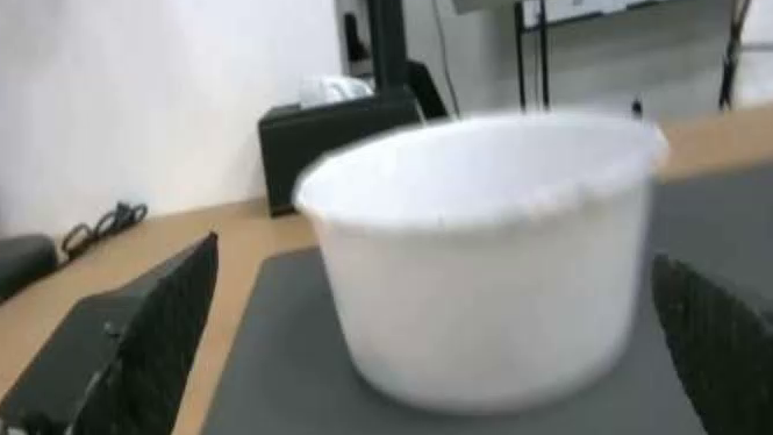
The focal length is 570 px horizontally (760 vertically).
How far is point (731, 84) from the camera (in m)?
2.304
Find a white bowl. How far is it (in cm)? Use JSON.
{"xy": [480, 237], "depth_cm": 26.4}
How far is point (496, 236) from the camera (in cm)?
26.4
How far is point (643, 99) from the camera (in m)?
3.138
